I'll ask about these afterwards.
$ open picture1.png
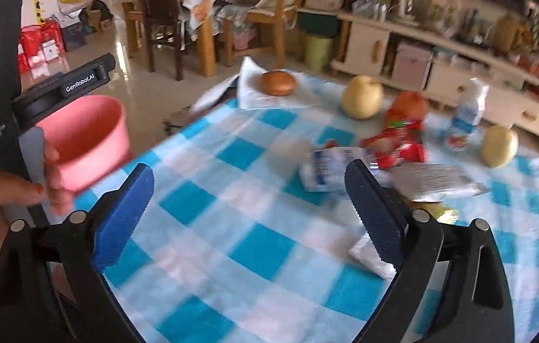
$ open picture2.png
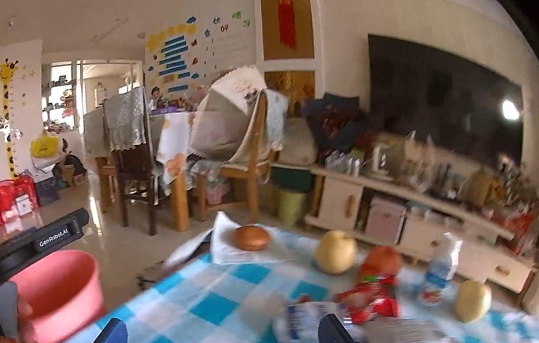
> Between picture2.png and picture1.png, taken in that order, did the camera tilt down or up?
Down
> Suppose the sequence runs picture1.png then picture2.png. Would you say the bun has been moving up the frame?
No
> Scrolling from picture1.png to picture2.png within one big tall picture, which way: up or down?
Up
